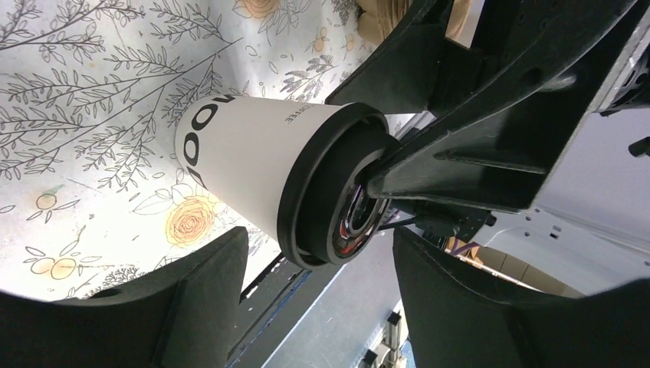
**Question:** point (597, 264) or point (22, 256) nearer to camera
**Answer:** point (22, 256)

**Question:** Estimate the true distance between point (597, 264) and point (564, 175).
**Answer:** 364 millimeters

**Question:** Point (142, 73) is how far from the camera?
**Answer:** 180 millimeters

**Question:** How far back from the lens is point (477, 185)?
**Answer:** 164 millimeters

